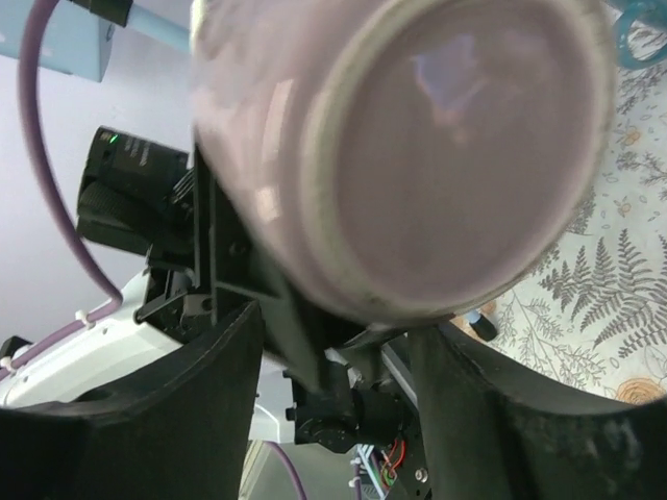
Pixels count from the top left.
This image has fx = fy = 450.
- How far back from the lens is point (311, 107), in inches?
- 3 inches
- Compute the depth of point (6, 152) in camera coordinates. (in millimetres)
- 568 millimetres
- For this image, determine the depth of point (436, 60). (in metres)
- 0.08 metres
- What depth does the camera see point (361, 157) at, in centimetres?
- 8 centimetres
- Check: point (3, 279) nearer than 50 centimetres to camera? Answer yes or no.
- No
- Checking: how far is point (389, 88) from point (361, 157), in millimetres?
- 13 millimetres
